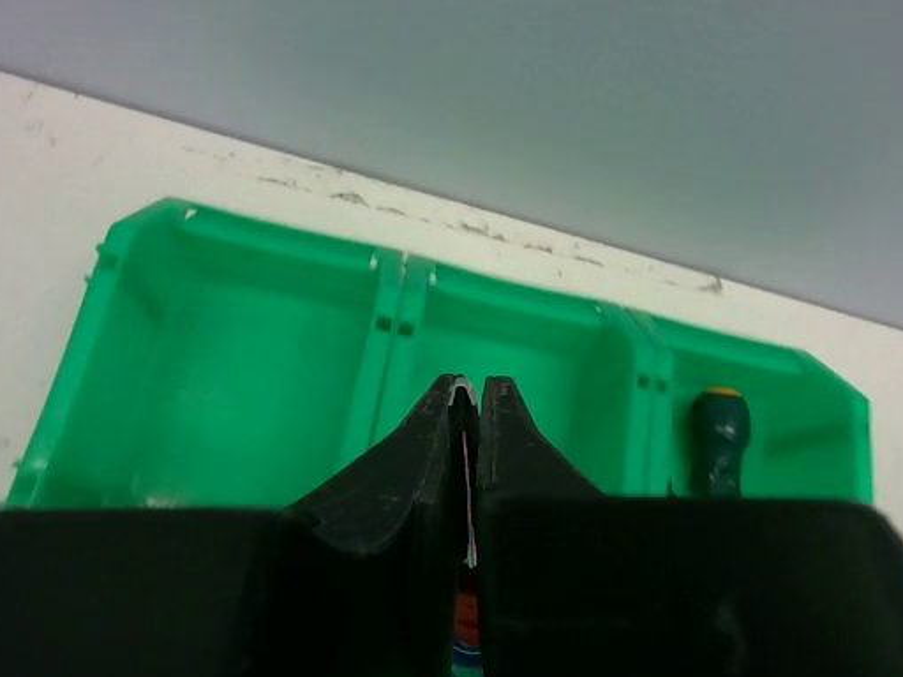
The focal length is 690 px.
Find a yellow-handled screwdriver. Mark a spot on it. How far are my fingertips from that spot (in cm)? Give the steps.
Where the fingertips would meet: pixel (473, 392), depth ~ 14.9 cm
Yellow-handled screwdriver: pixel (720, 413), depth ~ 37.3 cm
Forward = object depth - fingertip depth = 37.3 - 14.9 = 22.4 cm
Right of the fingertips ~ 12.5 cm
Down from the fingertips ~ 3.6 cm
Straight-line distance = sqrt(forward**2 + right**2 + down**2) = sqrt(22.4**2 + 12.5**2 + 3.6**2) = 25.9 cm
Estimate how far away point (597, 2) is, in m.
0.27
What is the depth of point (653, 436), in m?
0.30
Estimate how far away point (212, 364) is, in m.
0.34
